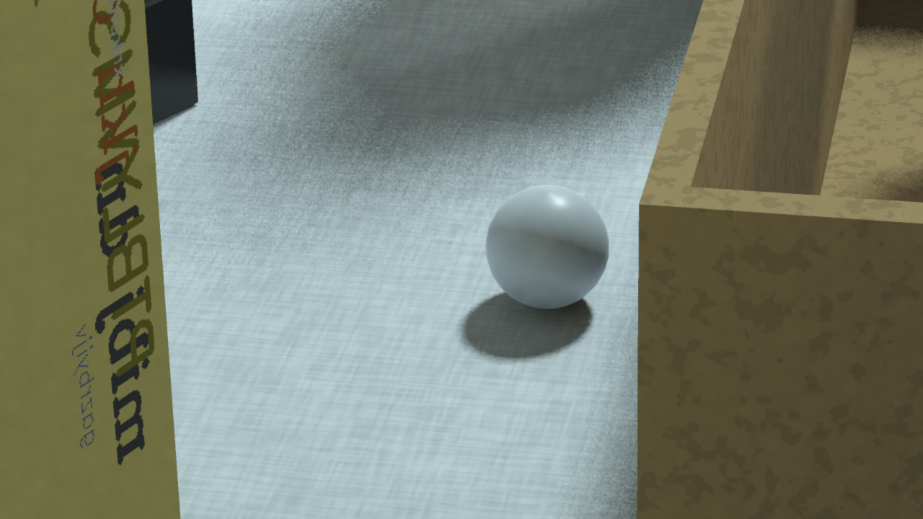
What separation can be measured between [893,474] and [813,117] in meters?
0.219

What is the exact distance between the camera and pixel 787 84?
610 mm

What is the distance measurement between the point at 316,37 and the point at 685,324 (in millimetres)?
352

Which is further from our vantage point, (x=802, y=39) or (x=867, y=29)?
(x=867, y=29)

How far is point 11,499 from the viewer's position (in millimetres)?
358

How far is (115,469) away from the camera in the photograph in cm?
37.4

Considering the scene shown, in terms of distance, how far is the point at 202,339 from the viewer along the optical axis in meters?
0.670

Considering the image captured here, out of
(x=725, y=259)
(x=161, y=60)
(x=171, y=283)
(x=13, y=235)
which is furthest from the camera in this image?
(x=161, y=60)

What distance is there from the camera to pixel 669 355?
0.466 meters

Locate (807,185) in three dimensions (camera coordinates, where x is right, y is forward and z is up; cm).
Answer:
(7.1, 67.6, 1.5)

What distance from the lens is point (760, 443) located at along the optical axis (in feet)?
1.541

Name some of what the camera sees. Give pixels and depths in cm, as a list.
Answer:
- ball (547,246): 66.3 cm

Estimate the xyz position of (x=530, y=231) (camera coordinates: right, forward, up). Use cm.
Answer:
(1.4, 66.4, 0.6)

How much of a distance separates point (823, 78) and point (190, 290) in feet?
0.465

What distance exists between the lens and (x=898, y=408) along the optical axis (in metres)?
0.463

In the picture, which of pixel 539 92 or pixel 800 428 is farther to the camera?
pixel 539 92

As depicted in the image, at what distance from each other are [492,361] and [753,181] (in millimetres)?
118

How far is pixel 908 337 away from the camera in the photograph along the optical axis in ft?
1.500
